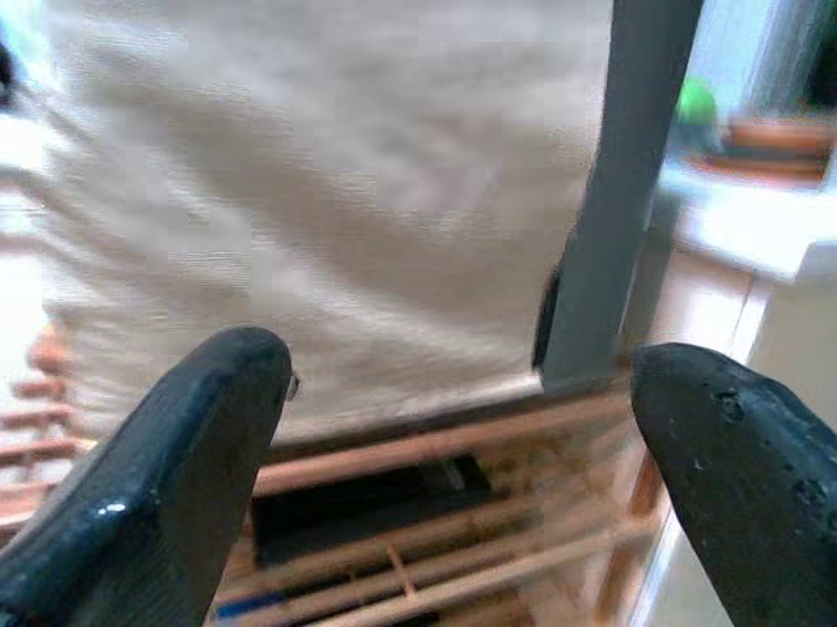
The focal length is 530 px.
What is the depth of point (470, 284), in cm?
37.1
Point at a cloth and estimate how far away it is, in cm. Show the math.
Location: (328, 196)
Opposite edges: (39, 220), (574, 220)
Size in the image = 574 - 39 = 535 px
Physical size ≈ 32.3 cm
Distance from the camera = focal length × physical size / size in the image = 530 × 32.3 / 535 = 32.0 cm
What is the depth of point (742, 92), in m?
0.95
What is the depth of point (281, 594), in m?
0.48
